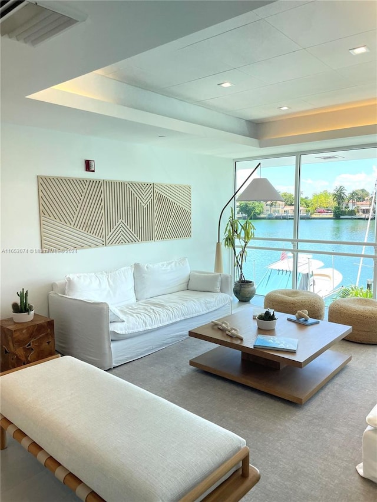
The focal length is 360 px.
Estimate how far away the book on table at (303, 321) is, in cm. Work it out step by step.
Endpoints: (287, 319), (319, 322)
Actual size ≈ 32.4 cm
Size in the image = √((319 - 287)² + (322 - 319)²) = 32 px
Depth = focal length · actual size / size in the image = 360 · 32.4 / 32 = 364.5 cm
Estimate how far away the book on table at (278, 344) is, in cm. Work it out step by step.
Endpoints: (254, 341), (297, 346)
Actual size ≈ 35.7 cm
Size in the image = √((297 - 254)² + (346 - 341)²) = 43 px
Depth = focal length · actual size / size in the image = 360 · 35.7 / 43 = 298.9 cm
